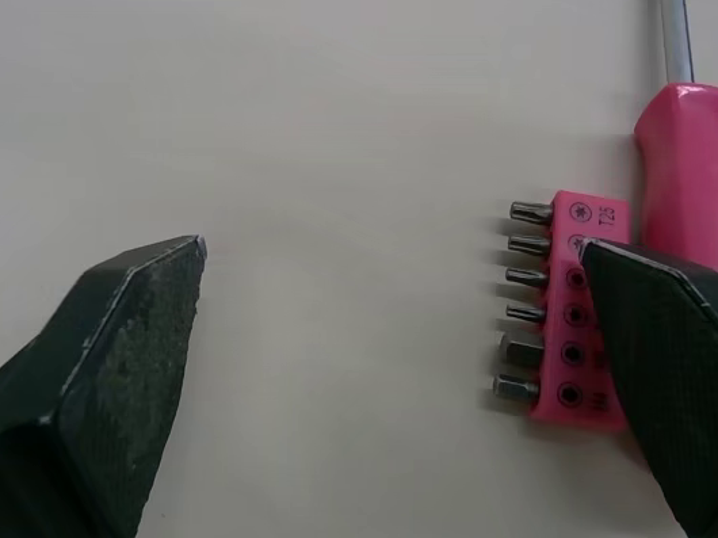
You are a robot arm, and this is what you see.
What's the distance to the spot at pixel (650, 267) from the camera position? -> Approximately 3 inches.
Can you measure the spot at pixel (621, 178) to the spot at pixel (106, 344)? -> Roughly 4 inches in a straight line.
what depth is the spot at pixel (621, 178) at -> It's about 5 inches away.
